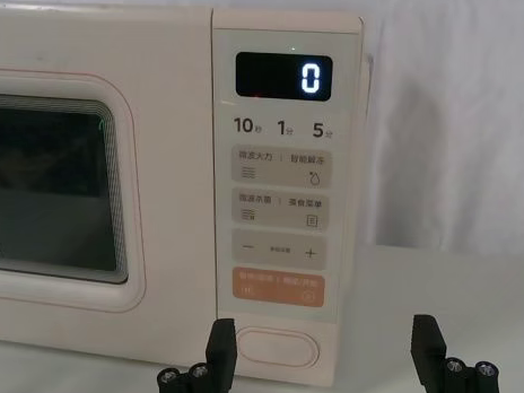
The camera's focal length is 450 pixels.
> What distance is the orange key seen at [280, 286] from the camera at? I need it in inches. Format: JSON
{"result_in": 10.8}
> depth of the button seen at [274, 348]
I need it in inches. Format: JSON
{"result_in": 11.4}
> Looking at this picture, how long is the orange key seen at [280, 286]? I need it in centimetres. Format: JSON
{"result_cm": 5.8}
